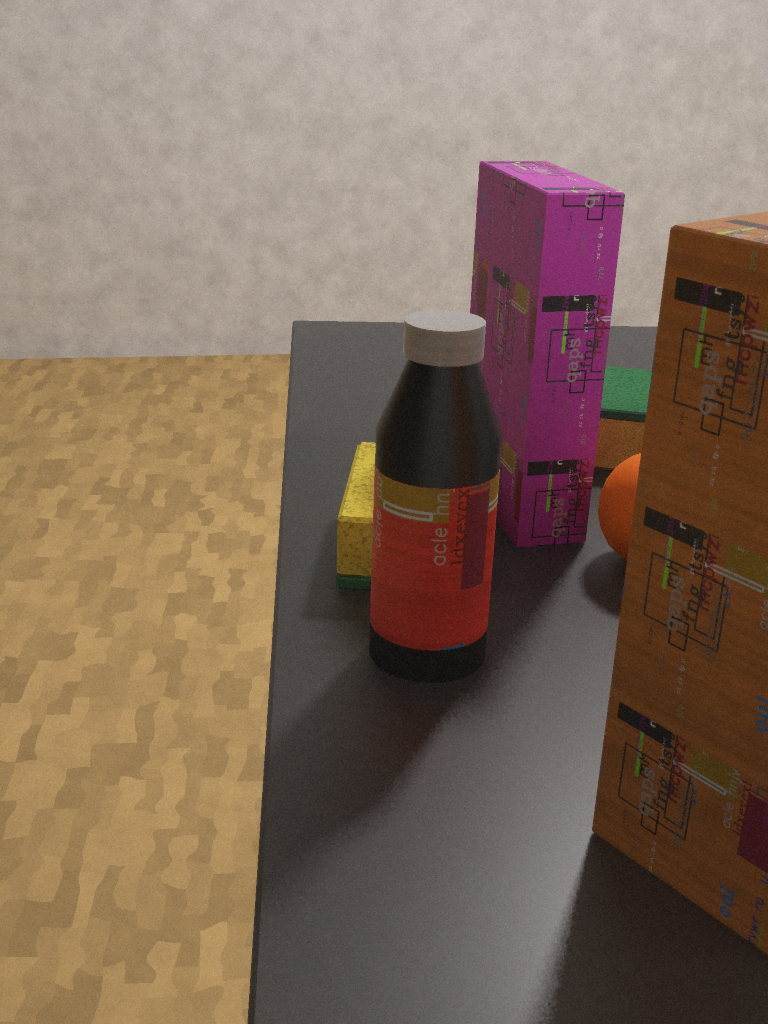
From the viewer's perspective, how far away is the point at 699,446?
12.43 inches

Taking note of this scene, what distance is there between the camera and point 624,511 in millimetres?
541

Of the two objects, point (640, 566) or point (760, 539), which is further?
point (640, 566)

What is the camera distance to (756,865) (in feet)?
1.10

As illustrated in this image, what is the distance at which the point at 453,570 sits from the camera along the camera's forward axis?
44.8 cm

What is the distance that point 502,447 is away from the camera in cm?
59.2

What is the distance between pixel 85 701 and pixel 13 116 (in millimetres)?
1815

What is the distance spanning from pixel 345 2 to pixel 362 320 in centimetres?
81.2

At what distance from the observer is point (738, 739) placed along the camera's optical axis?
0.33m

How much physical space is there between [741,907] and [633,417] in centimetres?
36.3

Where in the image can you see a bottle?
[435, 504]

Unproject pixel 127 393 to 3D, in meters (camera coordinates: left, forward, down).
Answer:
(0.637, 2.925, -0.295)

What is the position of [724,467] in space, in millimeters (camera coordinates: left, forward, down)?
(-90, 311, -12)

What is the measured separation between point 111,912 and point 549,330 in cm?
100.9

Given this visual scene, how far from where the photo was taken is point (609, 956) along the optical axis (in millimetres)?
338

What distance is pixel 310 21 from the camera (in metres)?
2.93

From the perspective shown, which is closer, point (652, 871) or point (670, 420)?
point (670, 420)

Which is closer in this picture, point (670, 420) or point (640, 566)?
point (670, 420)
